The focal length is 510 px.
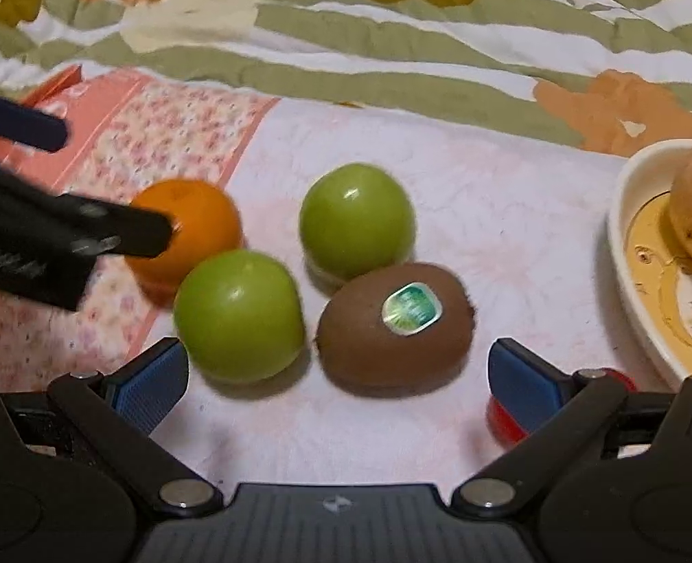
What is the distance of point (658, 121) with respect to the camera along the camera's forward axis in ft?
1.898

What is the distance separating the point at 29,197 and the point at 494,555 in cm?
13.8

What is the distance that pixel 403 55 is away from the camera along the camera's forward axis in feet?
2.170

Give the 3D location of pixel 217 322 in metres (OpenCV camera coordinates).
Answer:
(-0.047, 0.015, 0.185)

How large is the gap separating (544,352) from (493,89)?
0.483 metres

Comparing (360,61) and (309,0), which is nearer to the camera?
(360,61)

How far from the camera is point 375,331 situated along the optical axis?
191mm

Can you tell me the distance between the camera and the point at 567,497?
5.7cm

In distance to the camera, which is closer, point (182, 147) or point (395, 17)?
point (182, 147)

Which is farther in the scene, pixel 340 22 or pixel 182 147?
pixel 340 22

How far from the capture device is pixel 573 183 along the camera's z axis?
27.9 cm

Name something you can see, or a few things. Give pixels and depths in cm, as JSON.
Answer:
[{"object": "kiwi", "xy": [395, 326], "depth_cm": 18.9}]

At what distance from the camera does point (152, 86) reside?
341 mm

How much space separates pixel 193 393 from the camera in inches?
8.28

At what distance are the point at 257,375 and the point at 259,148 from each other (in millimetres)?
156

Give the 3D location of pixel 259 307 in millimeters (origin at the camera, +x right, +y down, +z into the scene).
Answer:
(-32, 10, 186)

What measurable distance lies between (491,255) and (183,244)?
5.86 inches

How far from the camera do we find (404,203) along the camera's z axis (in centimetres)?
21.8
